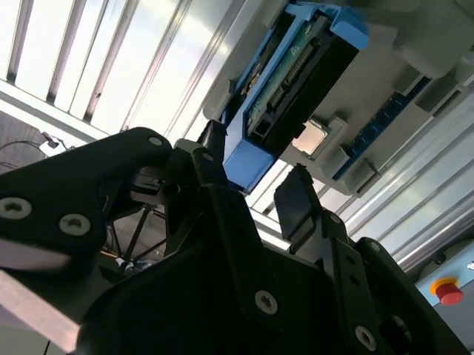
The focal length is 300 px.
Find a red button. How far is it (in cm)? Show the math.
Position in the image: (449, 295)
Edge pixels: (439, 299), (458, 288)
Size in the image = √((458 − 439)² + (299 − 288)²) = 22 px
Physical size ≈ 2.8 cm
Depth = focal length × physical size ÷ size in the image = 300 × 2.8 ÷ 22 = 38.2 cm
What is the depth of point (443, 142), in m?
0.329
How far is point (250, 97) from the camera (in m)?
0.179
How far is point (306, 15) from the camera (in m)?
0.155
